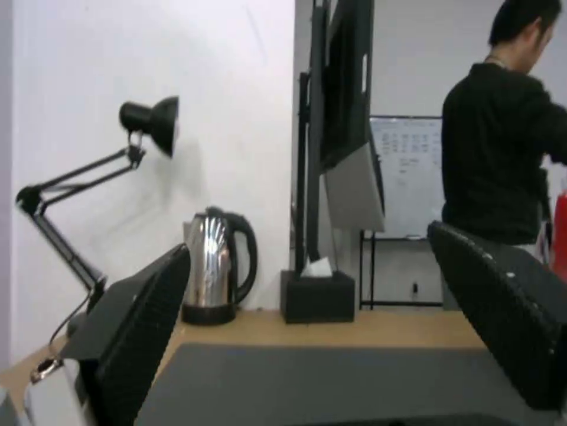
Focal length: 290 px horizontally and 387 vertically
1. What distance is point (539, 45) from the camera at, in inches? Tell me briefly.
42.3 in, roughly.
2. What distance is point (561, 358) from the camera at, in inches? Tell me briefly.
2.6 in, roughly.
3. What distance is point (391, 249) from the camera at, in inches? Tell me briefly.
114.8 in, roughly.
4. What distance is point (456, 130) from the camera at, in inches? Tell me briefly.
48.2 in, roughly.
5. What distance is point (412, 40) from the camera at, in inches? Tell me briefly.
111.9 in, roughly.
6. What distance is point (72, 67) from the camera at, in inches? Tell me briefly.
32.7 in, roughly.
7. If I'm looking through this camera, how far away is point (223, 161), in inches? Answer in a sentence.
It's about 34.0 in away.
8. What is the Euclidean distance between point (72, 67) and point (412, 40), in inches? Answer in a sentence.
I'd say 116.2 in.
